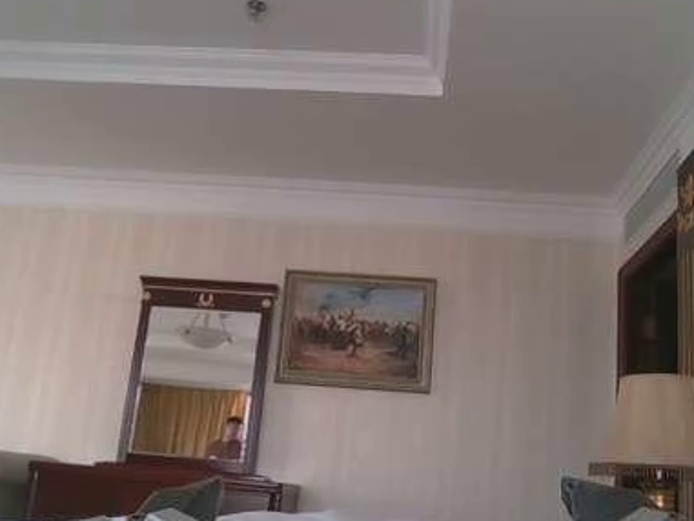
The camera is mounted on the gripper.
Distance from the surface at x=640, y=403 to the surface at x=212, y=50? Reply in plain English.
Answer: In the real scene, the surface at x=212, y=50 and the surface at x=640, y=403 are separated by 2.16 m, point to point.
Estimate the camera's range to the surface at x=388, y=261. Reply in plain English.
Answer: The surface at x=388, y=261 lies at roughly 3.79 m from the camera.
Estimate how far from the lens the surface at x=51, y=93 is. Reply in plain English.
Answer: The distance from the camera to the surface at x=51, y=93 is 3.27 m.
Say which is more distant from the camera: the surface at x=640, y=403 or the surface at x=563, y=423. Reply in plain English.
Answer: Comparing the surface at x=563, y=423 and the surface at x=640, y=403, the more distant object is the surface at x=563, y=423.
